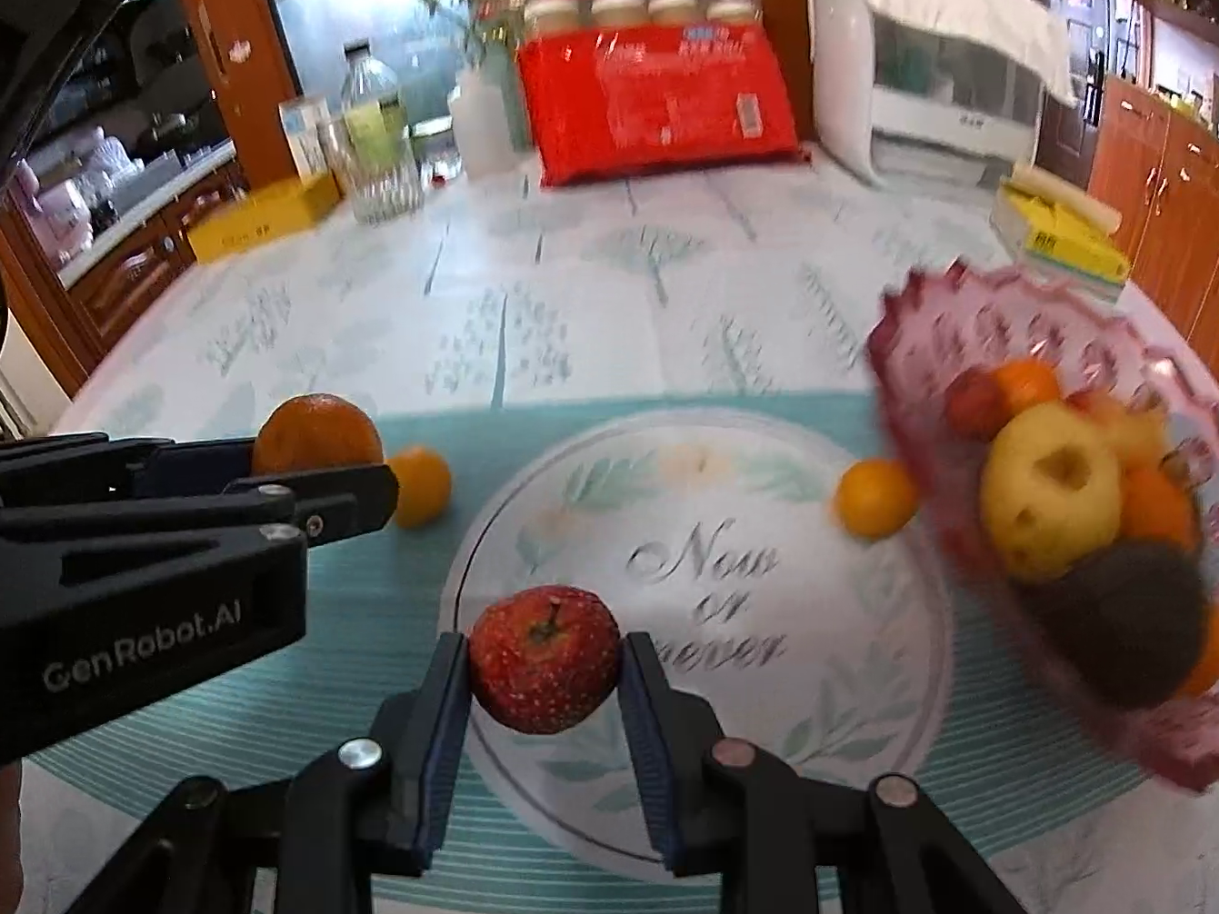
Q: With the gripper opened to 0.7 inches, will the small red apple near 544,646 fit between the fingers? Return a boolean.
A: false
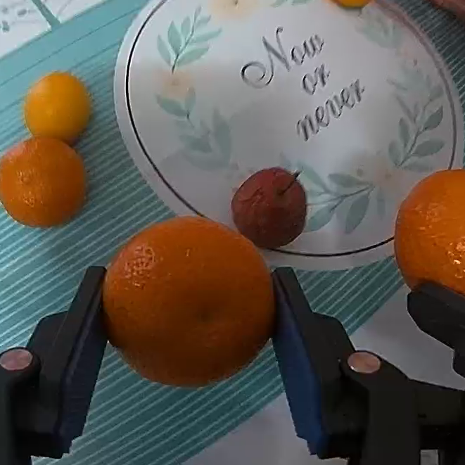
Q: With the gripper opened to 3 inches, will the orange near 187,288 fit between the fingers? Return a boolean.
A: true
